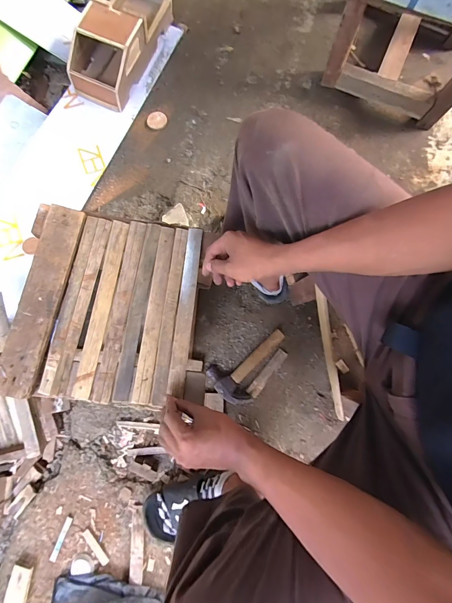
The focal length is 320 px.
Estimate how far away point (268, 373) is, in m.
0.818
